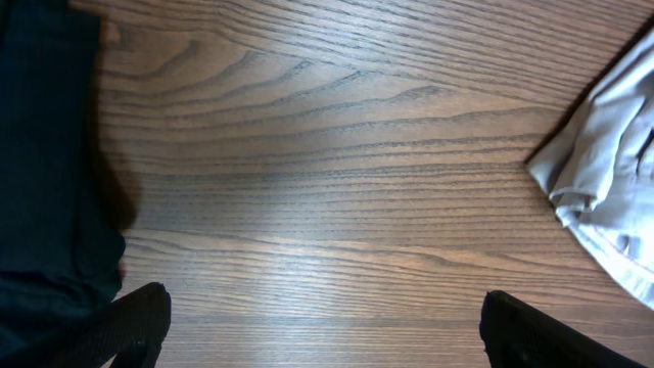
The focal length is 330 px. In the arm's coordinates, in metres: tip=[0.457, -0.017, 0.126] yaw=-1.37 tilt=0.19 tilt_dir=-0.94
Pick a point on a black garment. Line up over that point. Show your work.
Black garment: at (62, 246)
Spot straight below the gripper: (291, 163)
Error right in the image ≈ -0.125 m
Error up in the image ≈ -0.030 m
Image right, in the arm's axes = (cos(yaw), sin(yaw)) = (cos(-1.37), sin(-1.37)) = (0.199, -0.980)
Image up, in the arm's axes = (-sin(yaw), cos(yaw)) = (0.980, 0.199)
Move = error right × image right + error up × image up = -0.125 × (0.199, -0.980) + (-0.030) × (0.980, 0.199) = (-0.054, 0.117) m
New position = tip + move = (0.457, -0.017) + (-0.054, 0.117) = (0.403, 0.100) m
Length of the move = √((-0.054)² + 0.117²) = 0.129 m
Lined up before moving (within 0.02 m)? 0.129 ≥ 0.02, so no
